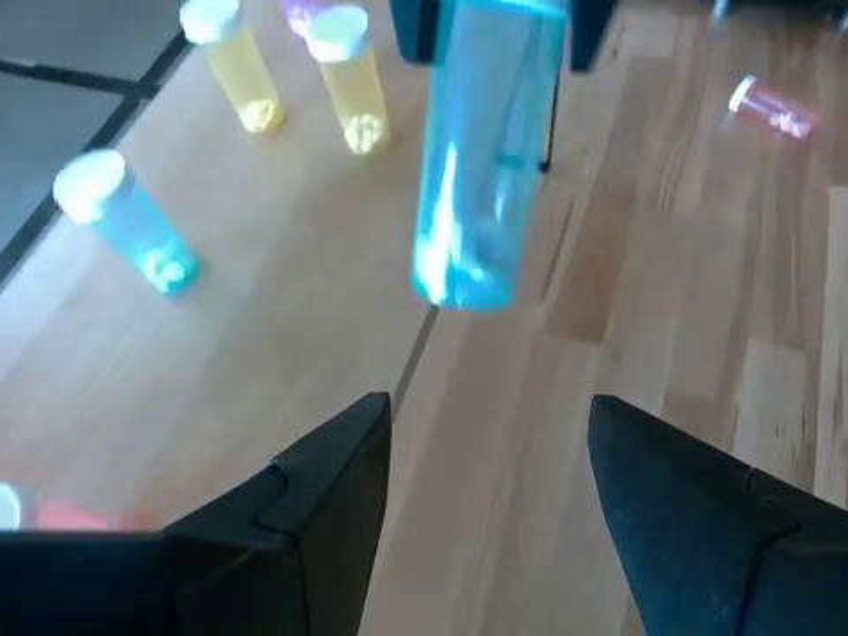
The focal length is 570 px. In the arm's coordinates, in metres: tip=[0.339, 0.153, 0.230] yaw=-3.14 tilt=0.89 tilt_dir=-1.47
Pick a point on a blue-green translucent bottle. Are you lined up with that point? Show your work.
Blue-green translucent bottle: pixel (101, 196)
Where the gripper would land if lowered straight down: (522, 576)
Gap right in the image ≈ -0.136 m
Gap up in the image ≈ 0.098 m
Image right, in the arm's axes = (cos(yaw), sin(yaw)) = (cos(-3.14), sin(-3.14)) = (-1.000, -0.002)
Image up, in the arm's axes = (-sin(yaw), cos(yaw)) = (0.002, -1.000)
Move = gap right × image right + gap up × image up = -0.136 × (-1.000, -0.002) + 0.098 × (0.002, -1.000) = (0.136, -0.098) m
Target = tip + move = (0.339, 0.153) + (0.136, -0.098) = (0.475, 0.055) m
Length of the move = √(0.136² + (-0.098)²) = 0.168 m
Lined up (within 0.02 m)? 0.168 ≥ 0.02, so no
